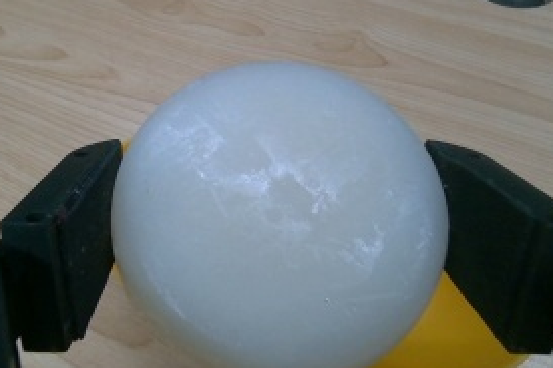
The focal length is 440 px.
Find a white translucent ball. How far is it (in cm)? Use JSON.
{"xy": [280, 214], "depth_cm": 7.6}
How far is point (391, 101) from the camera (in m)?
0.210
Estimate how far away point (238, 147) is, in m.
0.080
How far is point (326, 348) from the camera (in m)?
0.072
